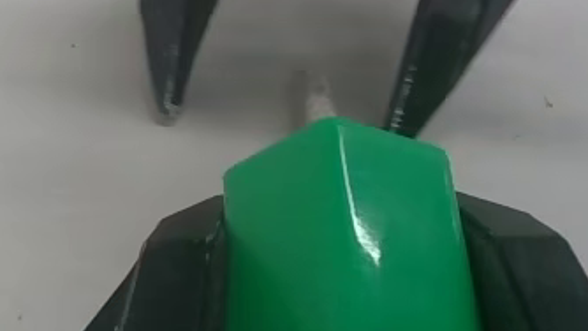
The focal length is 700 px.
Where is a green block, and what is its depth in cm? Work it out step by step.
Location: (352, 300)
Edge pixels: (229, 283), (470, 283)
Size in pixels = 470 - 229 = 241 px
True size ~ 2.6 cm
Depth = focal length * true size / size in pixels = 700 * 2.6 / 241 = 7.6 cm
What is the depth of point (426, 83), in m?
0.110
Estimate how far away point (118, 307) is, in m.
0.071
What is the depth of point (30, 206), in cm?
10.2
